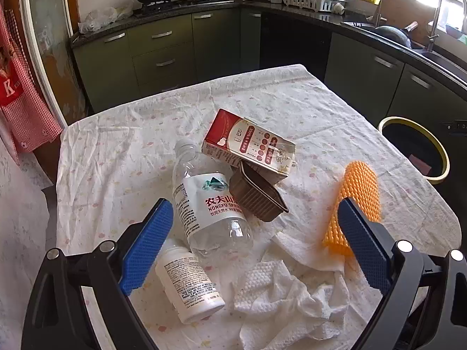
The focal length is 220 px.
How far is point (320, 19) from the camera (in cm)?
92.4
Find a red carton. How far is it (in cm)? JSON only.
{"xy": [234, 139], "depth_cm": 26.4}
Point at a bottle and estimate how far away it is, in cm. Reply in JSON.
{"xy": [191, 291], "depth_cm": 14.8}
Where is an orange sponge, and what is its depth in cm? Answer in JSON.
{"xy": [359, 185], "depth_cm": 25.0}
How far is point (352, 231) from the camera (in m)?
0.09
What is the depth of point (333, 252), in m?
0.20
